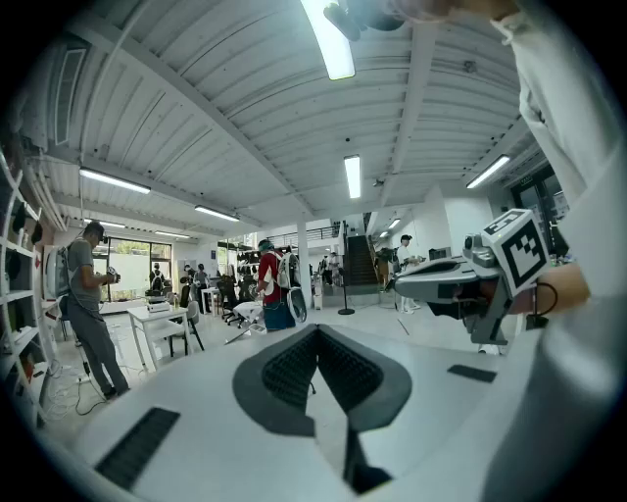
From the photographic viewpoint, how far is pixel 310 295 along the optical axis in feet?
13.906

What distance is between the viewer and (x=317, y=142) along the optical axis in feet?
5.894

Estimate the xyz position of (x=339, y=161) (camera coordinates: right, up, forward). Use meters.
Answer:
(0.428, 1.532, 2.237)

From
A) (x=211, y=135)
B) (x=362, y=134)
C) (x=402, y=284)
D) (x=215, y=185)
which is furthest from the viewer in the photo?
(x=215, y=185)

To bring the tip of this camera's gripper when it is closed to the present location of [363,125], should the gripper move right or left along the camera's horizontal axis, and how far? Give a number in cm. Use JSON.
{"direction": "right", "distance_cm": 62.7}

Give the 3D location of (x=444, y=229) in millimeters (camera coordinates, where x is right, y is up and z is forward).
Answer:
(2947, 497, 2675)

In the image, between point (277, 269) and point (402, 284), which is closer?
point (402, 284)

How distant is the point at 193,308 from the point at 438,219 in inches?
202.67

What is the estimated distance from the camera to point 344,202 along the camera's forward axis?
12.980 feet

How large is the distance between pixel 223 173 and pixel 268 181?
852mm

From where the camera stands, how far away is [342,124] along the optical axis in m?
1.480

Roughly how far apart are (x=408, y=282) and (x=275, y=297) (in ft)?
5.826

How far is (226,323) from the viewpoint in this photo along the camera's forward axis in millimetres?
3123

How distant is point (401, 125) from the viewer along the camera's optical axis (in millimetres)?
1399

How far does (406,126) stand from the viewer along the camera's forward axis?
1.304 m

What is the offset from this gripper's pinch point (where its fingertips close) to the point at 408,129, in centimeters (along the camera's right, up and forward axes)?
(113.2, 153.7, 118.7)

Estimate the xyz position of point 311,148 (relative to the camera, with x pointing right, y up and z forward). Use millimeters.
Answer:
(-45, 1524, 1907)

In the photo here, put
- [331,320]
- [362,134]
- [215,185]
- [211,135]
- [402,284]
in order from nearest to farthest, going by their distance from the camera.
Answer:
[402,284], [211,135], [362,134], [215,185], [331,320]

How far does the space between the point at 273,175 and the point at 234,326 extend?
3268 mm

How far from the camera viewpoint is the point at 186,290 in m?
2.317

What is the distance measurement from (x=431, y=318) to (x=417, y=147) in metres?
3.020

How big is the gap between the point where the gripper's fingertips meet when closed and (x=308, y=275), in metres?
4.241

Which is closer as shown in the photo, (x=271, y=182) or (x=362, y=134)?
(x=362, y=134)

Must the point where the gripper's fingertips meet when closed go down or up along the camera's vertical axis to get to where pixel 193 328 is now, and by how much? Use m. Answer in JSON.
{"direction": "down", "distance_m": 0.983}

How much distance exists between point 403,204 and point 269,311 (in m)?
4.108

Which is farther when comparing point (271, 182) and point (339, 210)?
point (339, 210)

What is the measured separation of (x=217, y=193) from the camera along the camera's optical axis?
107.42 inches
